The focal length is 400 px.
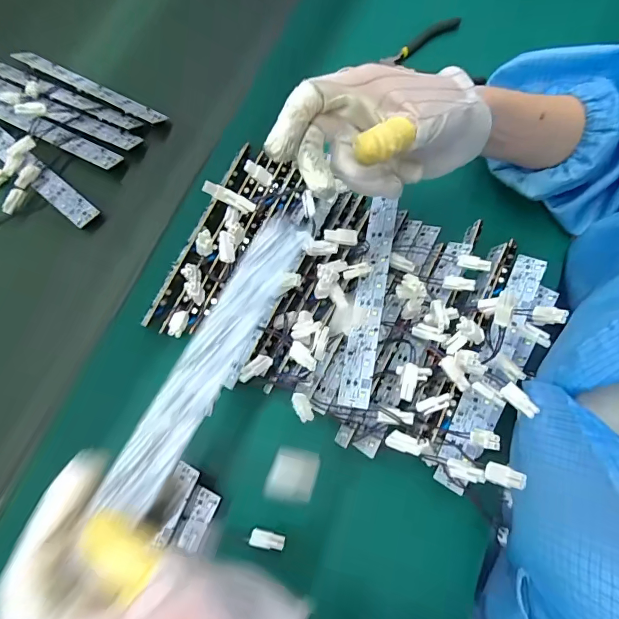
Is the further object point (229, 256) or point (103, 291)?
point (103, 291)

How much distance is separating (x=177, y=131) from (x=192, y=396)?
0.353 meters

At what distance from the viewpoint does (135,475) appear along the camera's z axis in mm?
192

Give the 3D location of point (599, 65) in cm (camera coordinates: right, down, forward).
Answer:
(24.9, -20.9, 32.1)

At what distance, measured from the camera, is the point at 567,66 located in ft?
1.093

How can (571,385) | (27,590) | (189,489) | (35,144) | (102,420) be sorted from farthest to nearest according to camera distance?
(102,420) > (35,144) > (189,489) > (571,385) > (27,590)

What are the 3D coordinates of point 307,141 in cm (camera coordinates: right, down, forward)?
(-0.1, -10.6, 24.5)

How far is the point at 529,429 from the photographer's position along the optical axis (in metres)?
0.253

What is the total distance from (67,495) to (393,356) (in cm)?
23.8

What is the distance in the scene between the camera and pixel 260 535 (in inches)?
12.25

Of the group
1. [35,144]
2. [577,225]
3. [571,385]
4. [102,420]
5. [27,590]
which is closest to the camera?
[27,590]

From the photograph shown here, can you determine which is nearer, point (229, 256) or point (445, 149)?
point (445, 149)

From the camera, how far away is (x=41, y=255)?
495 mm

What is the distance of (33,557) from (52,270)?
417 mm

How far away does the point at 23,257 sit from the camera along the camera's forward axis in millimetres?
490

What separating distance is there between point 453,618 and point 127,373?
1.413 ft

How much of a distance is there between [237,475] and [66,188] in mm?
321

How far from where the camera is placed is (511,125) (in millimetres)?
291

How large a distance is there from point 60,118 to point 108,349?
0.269m

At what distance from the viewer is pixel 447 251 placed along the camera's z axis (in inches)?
13.57

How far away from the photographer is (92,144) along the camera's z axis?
407 millimetres

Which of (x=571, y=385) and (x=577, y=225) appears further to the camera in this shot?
(x=577, y=225)

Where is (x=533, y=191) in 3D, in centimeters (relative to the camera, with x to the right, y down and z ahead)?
(19.9, -10.5, 34.0)
